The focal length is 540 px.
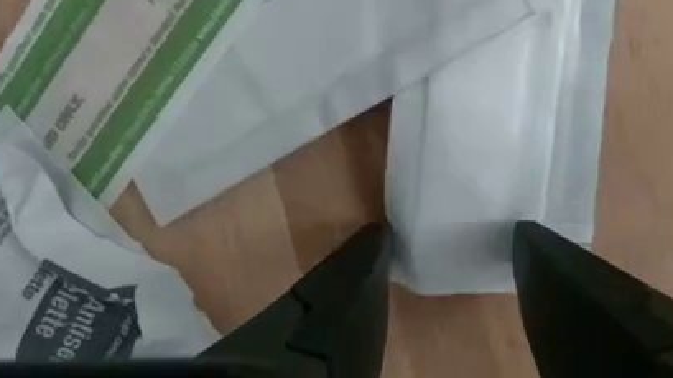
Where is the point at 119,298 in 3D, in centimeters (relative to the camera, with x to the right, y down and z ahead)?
(-4.3, 2.2, 11.6)

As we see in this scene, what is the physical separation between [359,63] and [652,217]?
0.069 meters

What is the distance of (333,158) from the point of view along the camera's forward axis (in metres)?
0.109

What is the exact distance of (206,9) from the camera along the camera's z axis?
0.105 meters

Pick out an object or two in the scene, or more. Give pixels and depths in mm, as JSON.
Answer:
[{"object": "plain white packet", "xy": [489, 183], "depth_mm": 100}]

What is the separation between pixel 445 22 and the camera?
10.1cm

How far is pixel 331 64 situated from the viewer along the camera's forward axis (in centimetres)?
10.5

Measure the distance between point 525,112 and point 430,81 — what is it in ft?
0.064

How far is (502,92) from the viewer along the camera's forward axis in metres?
0.099

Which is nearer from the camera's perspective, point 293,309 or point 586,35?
point 293,309

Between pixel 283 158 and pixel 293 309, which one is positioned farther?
pixel 283 158

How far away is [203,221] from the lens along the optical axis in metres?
0.114

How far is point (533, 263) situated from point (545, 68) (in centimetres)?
3.9

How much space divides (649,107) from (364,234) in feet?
0.208

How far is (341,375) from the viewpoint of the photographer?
6.5 cm

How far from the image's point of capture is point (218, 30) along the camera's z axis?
0.106m

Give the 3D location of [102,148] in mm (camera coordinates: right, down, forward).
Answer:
(-46, -8, 112)
